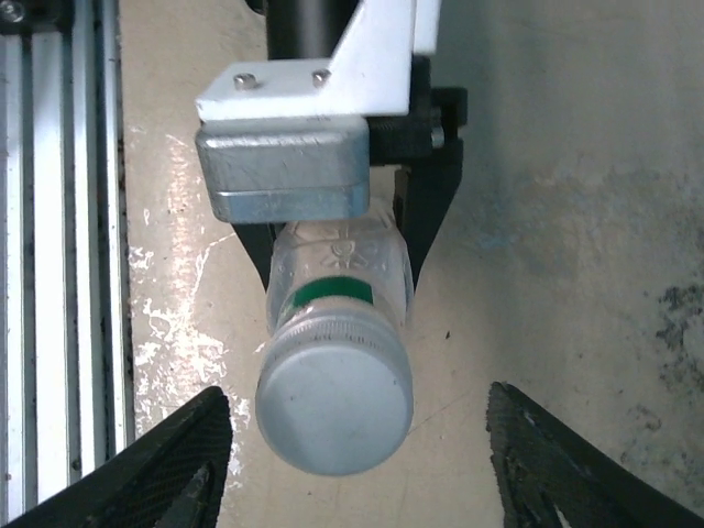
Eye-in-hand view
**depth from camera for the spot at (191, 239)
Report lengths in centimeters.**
30.5 centimeters from the camera.

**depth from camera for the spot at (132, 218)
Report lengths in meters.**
0.306 meters or so.

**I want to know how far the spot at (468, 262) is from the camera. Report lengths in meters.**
I'd estimate 0.305 meters.

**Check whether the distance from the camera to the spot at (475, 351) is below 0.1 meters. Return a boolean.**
false

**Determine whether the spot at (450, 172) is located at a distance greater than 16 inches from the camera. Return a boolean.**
false

